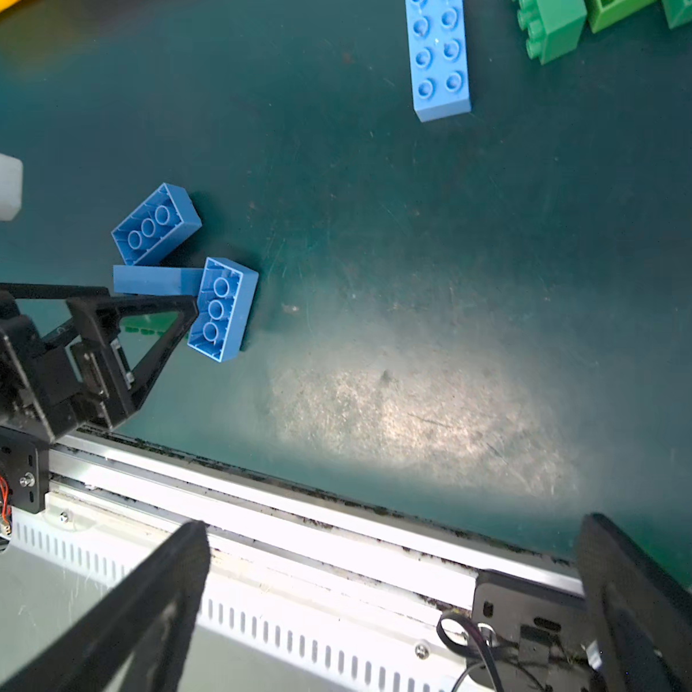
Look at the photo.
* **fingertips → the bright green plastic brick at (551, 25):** 8.9 inches.
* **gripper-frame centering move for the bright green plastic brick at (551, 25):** 3.4 inches right; 4.9 inches up.
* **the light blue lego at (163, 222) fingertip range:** 10.8 inches.
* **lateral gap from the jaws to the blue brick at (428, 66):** 1.2 inches right.
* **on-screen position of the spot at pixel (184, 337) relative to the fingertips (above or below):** Above.
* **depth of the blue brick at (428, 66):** 8.6 inches.
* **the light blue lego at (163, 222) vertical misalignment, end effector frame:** 0.8 inches up.
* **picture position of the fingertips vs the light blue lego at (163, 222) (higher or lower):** Lower.
